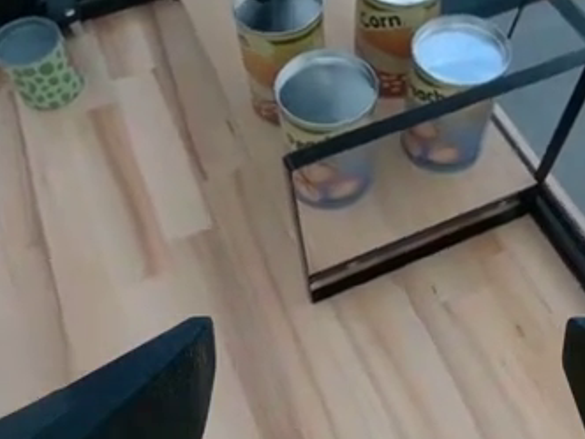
Ranking the shelf at pixel 439,208 and the green dotted can at pixel 36,64 by depth, the farther comes out as the green dotted can.
Comparing the spot at pixel 43,94 with the spot at pixel 365,351, the object at greater depth is the spot at pixel 43,94.
Of the pair the spot at pixel 67,32 and the spot at pixel 416,251, the one farther out is the spot at pixel 67,32.
From where the picture was taken, the spot at pixel 312,307 is about 450 mm away.
The shelf at pixel 439,208 and the green dotted can at pixel 36,64 are 382 mm apart.
The distance separating the spot at pixel 43,94 and the spot at pixel 312,307 is roughly 333 mm.
